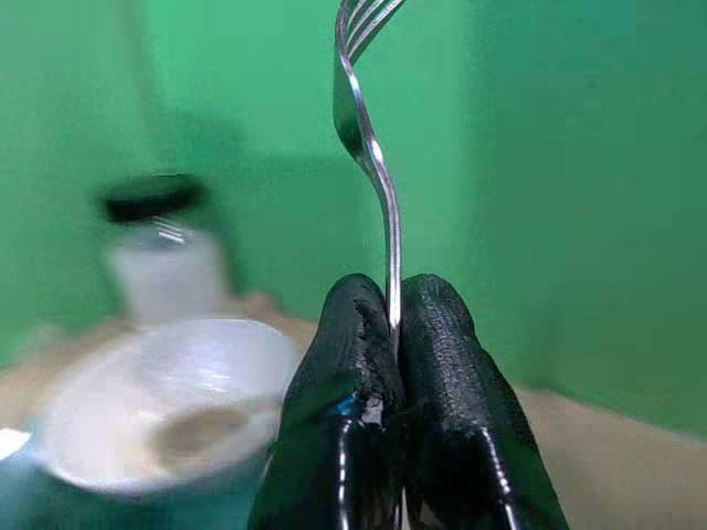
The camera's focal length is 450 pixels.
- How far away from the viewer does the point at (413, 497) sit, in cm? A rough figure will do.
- about 6 cm
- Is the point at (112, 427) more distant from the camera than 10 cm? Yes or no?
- yes
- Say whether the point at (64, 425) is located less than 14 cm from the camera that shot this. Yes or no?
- no
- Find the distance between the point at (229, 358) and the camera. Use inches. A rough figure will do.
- about 13 in
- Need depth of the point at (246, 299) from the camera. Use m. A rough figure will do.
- about 0.48 m
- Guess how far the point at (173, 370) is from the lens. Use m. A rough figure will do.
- about 0.32 m
